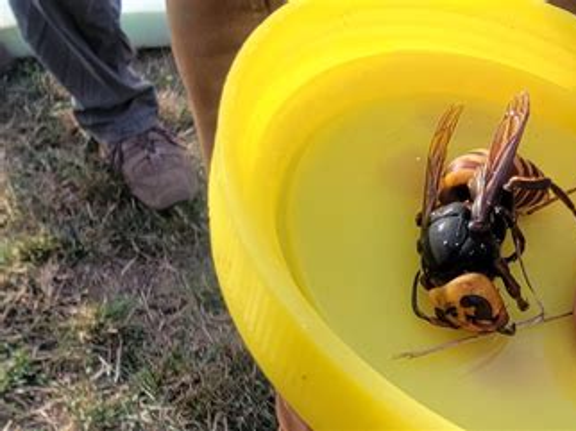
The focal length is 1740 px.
Is the shoe at <154, 169> or is point <430, 34> the farther one from the camera?
The shoe at <154, 169>.
what's the real distance point <40, 219> to the shoe at <154, 169>
About 0.24 m.
How much distance separates the camera from point <478, 58>?
About 2.13 m.
From the camera, how far is point <40, 219>?
About 3.32 m.
